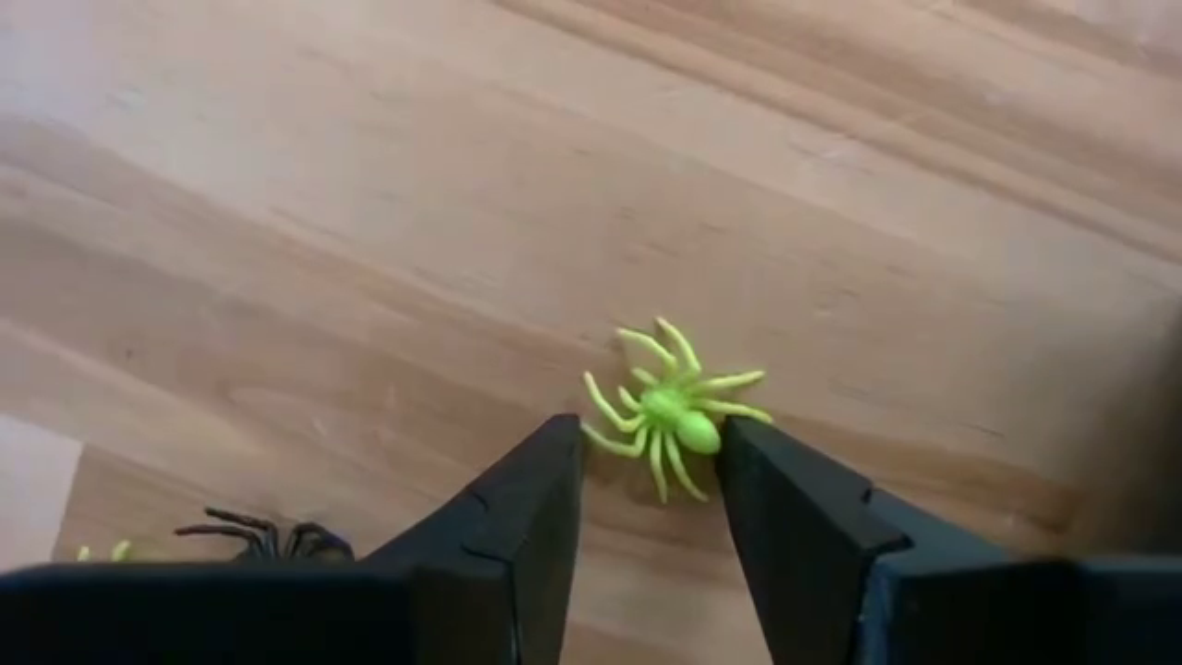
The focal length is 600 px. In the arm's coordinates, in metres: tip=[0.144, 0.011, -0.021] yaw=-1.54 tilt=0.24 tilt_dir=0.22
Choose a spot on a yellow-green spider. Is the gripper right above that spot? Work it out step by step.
Yellow-green spider: pixel (669, 411)
Where the gripper would land: (659, 434)
Gap right in the image ≈ 0.002 m
Gap up in the image ≈ 0.005 m
Image right, in the arm's axes = (cos(yaw), sin(yaw)) = (cos(-1.54), sin(-1.54)) = (0.031, -1.000)
Image up, in the arm's axes = (-sin(yaw), cos(yaw)) = (1.000, 0.031)
Move = gap right × image right + gap up × image up = 0.002 × (0.031, -1.000) + 0.005 × (1.000, 0.031) = (0.005, -0.002) m
New position = tip + move = (0.144, 0.011) + (0.005, -0.002) = (0.149, 0.009) m
Distance to move = √(0.005² + (-0.002)²) = 0.005 m
Lined up (within 0.02 m)? 0.005 < 0.02, so yes
